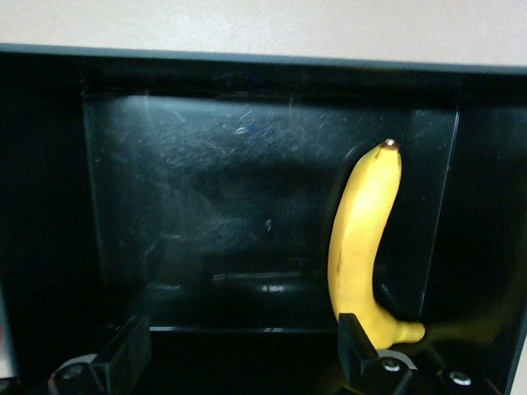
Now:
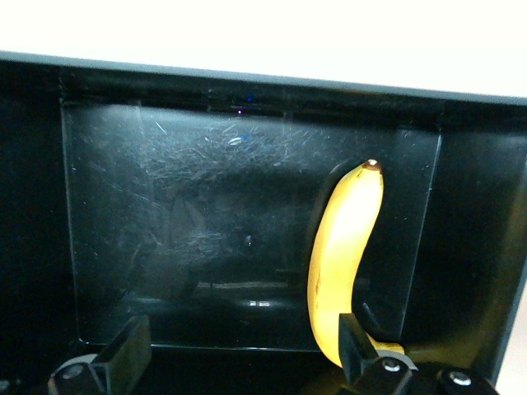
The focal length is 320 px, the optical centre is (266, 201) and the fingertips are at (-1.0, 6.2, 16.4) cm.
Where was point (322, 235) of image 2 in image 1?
[341, 217]
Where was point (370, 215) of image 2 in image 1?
[389, 195]
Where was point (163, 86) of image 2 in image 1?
[176, 74]
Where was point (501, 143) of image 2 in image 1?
[521, 118]
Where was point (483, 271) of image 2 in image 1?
[505, 245]
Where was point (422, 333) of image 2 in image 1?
[442, 311]
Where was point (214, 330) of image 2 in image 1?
[235, 313]
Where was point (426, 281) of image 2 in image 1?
[445, 261]
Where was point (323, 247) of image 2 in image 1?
[342, 229]
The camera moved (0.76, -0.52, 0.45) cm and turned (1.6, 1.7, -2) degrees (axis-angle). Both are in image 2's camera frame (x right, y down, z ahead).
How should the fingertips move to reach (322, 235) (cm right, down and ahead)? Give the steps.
Match in image 1: (341, 217)
Lens distortion: small
With the camera's turn undone = (341, 217) rotated by (-1.6, -1.7, 2) degrees = (330, 228)
Shift in x = 330 - 322 = 8 px, too small to triangulate
Estimated depth ≈ 25.3 cm
Right of the camera = (x - centre x) · depth / focal length = (322 - 266) · 25.3 / 320 = 4.4 cm
Down from the camera = (y - centre y) · depth / focal length = (235 - 201) · 25.3 / 320 = 2.7 cm
From the fingertips = (right, down, depth) - fingertips = (4.4, 2.7, 25.3) - (-1.0, 6.2, 16.4) = (5.4, -3.5, 8.9) cm
Between the fingers? no
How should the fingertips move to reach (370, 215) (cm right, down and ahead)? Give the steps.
Match in image 1: (389, 195)
Lens distortion: small
With the camera's turn undone = (389, 195) rotated by (-1.6, -1.7, 2) degrees = (378, 208)
Shift in x = 378 - 370 = 8 px, too small to triangulate
Estimated depth ≈ 23.9 cm
Right of the camera = (x - centre x) · depth / focal length = (370 - 266) · 23.9 / 320 = 7.8 cm
Down from the camera = (y - centre y) · depth / focal length = (215 - 201) · 23.9 / 320 = 1.0 cm
From the fingertips = (right, down, depth) - fingertips = (7.8, 1.0, 23.9) - (-1.0, 6.2, 16.4) = (8.8, -5.2, 7.5) cm
Between the fingers? no
